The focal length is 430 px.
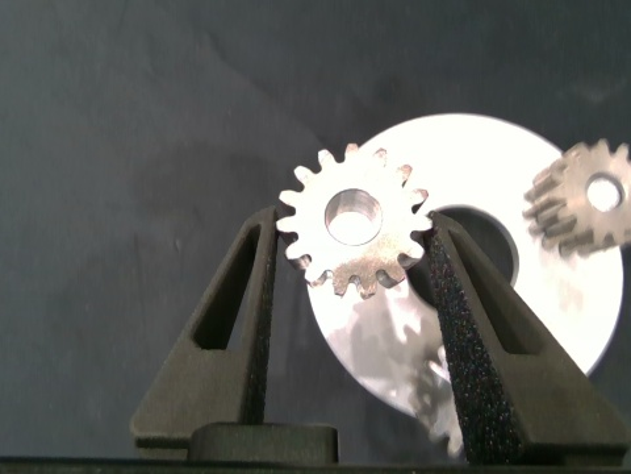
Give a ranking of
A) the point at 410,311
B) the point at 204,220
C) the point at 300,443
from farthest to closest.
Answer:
1. the point at 204,220
2. the point at 410,311
3. the point at 300,443

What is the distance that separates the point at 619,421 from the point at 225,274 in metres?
0.075

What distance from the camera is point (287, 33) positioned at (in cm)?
22.5

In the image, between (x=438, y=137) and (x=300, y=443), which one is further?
(x=438, y=137)

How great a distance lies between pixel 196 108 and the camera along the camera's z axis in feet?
0.721

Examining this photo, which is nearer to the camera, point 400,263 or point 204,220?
point 400,263

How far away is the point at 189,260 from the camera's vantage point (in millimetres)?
205

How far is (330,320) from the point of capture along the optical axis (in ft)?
0.621

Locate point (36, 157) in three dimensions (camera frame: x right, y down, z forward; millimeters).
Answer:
(-145, -41, 220)

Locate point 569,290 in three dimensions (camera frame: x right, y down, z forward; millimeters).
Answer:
(110, 23, 184)

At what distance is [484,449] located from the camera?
0.260 feet

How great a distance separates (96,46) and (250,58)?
8.6 cm

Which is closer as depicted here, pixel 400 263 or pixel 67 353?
pixel 400 263

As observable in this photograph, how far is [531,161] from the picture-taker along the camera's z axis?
0.640 feet

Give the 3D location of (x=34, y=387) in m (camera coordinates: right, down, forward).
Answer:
(-0.131, 0.070, 0.198)

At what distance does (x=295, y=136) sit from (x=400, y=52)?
0.231ft

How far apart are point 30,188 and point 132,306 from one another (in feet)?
0.274

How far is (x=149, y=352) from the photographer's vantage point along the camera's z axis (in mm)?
197

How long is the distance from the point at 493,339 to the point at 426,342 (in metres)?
0.110

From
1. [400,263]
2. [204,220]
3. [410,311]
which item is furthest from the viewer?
[204,220]

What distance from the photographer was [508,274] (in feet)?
0.636

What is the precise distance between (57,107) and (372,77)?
0.167m

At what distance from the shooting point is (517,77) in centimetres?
21.2
